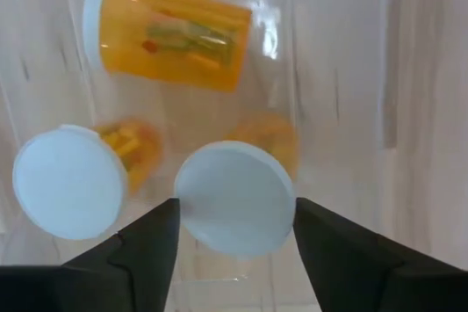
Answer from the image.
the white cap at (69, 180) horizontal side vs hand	left
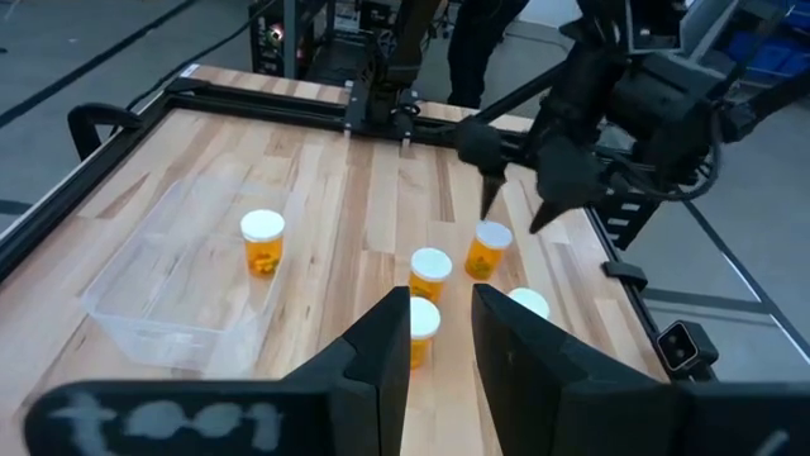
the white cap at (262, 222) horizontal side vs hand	left
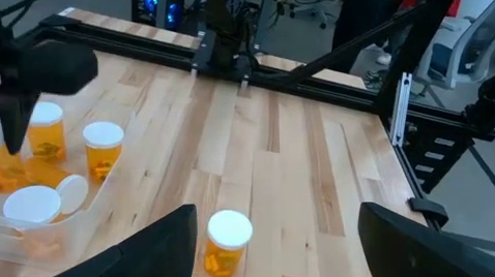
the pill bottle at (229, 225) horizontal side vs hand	left
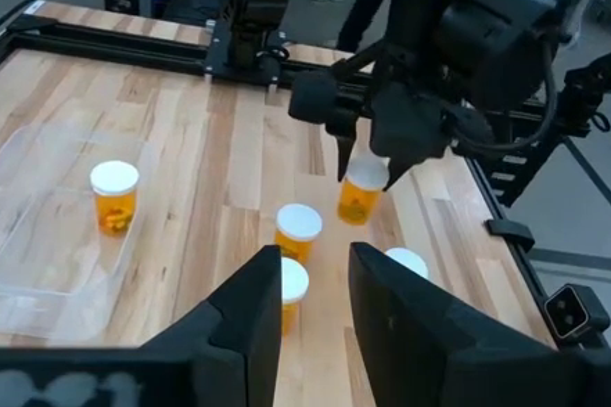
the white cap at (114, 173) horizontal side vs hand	left
